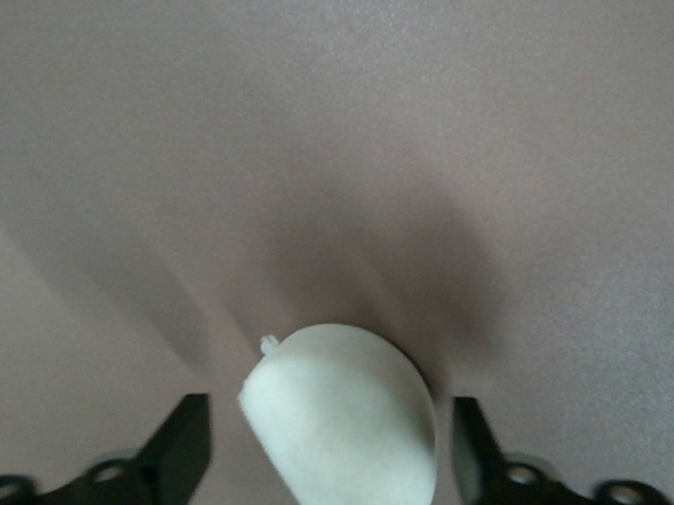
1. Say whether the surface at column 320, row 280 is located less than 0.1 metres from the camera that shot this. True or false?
False.
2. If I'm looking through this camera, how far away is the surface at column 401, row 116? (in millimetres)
Its depth is about 147 millimetres.
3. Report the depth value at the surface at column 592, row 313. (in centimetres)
Roughly 14.8 centimetres.
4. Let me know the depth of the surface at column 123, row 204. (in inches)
6.7 inches from the camera.
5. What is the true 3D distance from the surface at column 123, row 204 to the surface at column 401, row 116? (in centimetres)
Roughly 9.3 centimetres in a straight line.
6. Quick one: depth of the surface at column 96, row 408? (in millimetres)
That's 189 millimetres.
